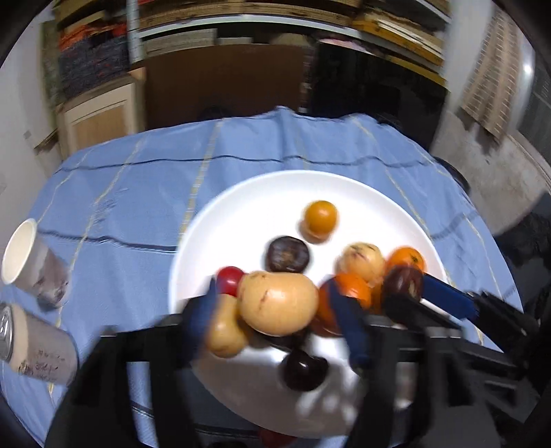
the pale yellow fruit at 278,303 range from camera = 107 mm
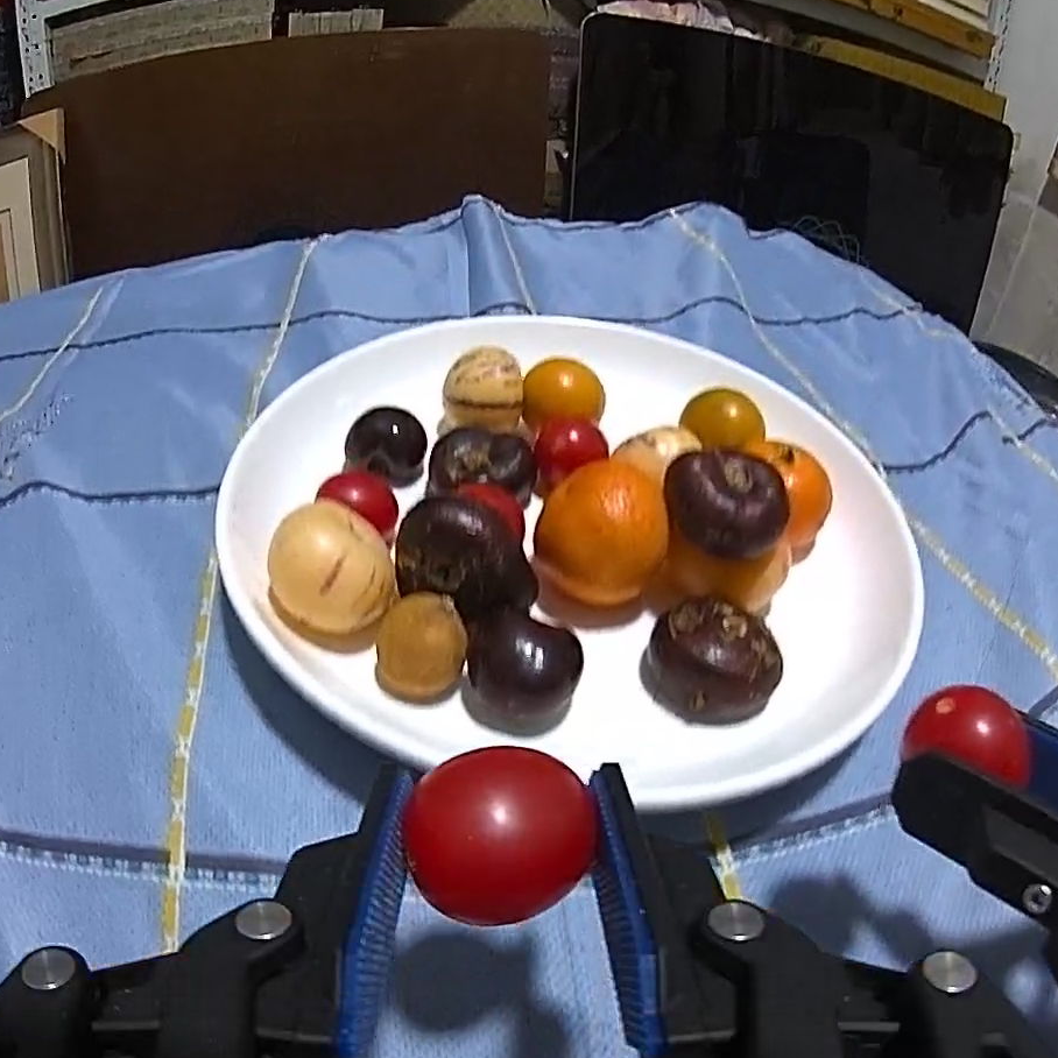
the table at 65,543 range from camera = 261 mm
